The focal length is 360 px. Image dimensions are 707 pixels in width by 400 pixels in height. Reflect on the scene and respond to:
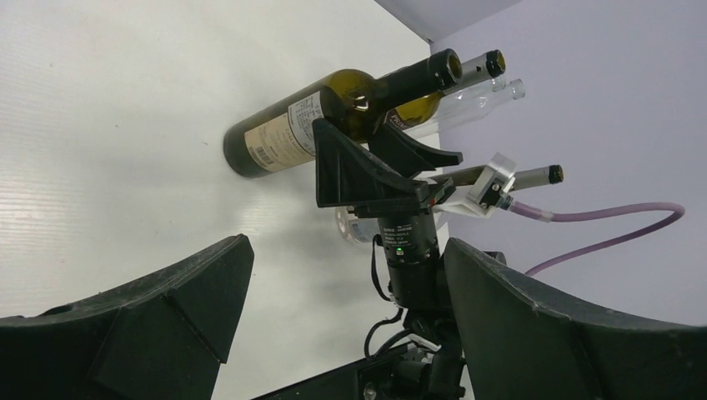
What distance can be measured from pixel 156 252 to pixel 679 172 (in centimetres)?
82.2

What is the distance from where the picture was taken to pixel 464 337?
0.120 metres

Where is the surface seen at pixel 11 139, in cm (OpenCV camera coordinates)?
(-28.8, -5.4, 29.7)

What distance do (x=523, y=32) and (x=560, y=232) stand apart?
0.469 m

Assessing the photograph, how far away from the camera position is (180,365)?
91 millimetres

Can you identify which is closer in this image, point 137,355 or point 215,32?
point 137,355

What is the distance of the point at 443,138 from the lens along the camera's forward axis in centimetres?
94.6

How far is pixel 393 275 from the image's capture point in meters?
0.366

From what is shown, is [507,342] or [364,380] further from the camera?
[364,380]

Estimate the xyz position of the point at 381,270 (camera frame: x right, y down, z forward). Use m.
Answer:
(0.041, 0.118, 0.644)

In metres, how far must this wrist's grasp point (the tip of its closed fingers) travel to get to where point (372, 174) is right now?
0.159

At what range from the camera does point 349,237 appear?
1.927 ft

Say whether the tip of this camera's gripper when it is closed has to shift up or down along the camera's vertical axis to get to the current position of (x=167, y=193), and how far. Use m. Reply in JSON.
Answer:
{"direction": "up", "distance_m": 0.028}

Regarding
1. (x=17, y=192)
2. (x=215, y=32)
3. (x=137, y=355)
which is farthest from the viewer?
(x=215, y=32)

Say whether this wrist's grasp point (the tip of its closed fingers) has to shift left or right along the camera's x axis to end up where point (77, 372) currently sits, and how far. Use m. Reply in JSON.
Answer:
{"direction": "left", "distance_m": 0.041}

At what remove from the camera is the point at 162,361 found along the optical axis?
3.27 inches

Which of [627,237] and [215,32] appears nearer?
[215,32]

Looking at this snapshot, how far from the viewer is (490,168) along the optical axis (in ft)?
0.963

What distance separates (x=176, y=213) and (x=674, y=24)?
34.87 inches

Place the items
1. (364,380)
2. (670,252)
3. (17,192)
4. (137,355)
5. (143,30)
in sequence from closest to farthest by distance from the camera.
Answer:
(137,355) < (17,192) < (143,30) < (364,380) < (670,252)

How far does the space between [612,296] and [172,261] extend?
0.747m

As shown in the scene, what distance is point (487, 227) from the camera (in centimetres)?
84.4

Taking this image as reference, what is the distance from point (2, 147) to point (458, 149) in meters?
0.831

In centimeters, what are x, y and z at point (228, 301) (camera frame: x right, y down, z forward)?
(-4.4, 3.3, 12.2)

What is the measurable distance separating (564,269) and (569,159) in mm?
227

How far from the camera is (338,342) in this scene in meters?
0.539

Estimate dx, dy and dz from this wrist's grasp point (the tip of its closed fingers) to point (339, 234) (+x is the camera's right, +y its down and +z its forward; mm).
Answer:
(-25, 32, 426)
